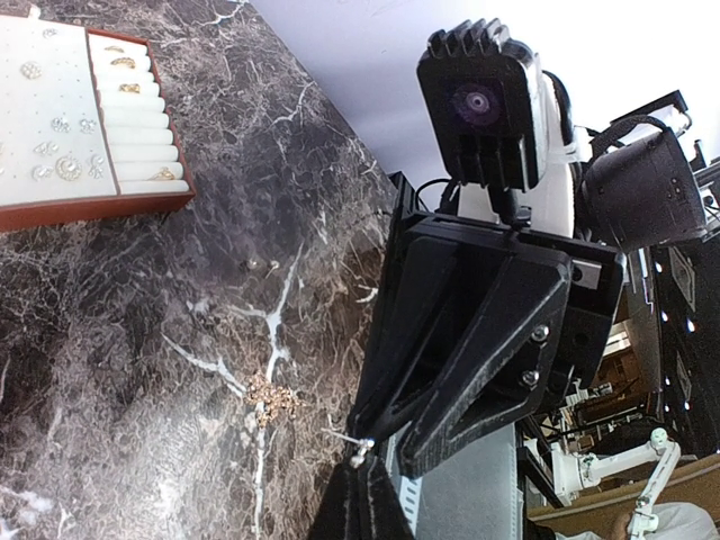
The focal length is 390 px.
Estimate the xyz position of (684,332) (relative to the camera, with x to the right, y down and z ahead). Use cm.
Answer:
(453.5, 82.4, 383.0)

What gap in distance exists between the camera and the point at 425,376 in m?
0.12

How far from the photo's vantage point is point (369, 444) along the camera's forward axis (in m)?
0.10

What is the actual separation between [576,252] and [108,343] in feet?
0.76

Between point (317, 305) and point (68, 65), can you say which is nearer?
point (68, 65)

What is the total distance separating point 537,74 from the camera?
0.09 m

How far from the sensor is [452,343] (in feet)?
0.43

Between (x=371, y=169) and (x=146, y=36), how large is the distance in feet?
1.29

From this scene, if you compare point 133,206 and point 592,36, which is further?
point 592,36

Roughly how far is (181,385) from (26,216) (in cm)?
13.3

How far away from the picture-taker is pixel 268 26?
50.6 cm

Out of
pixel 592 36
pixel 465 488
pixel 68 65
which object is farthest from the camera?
pixel 592 36

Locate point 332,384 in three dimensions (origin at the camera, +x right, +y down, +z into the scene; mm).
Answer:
(-16, 97, 325)

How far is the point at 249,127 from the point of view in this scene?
370 millimetres

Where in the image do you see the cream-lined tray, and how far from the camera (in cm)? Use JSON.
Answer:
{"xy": [101, 209], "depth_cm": 19.4}

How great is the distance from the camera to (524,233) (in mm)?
144

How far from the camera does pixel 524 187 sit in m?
0.12

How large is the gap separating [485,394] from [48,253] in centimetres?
22.7
